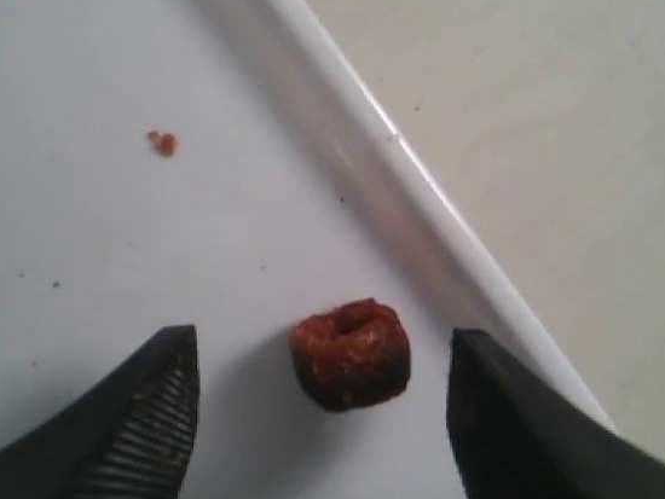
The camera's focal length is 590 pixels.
**Question:** What's the camera depth reading for the white tray at (x=337, y=119)?
**Answer:** 13.8 cm

**Question:** Report the depth value at the small reddish crumb at (x=162, y=144).
**Answer:** 13.9 cm

**Question:** How far from the camera would you say pixel (x=653, y=108) is?
**Answer:** 14.3 cm

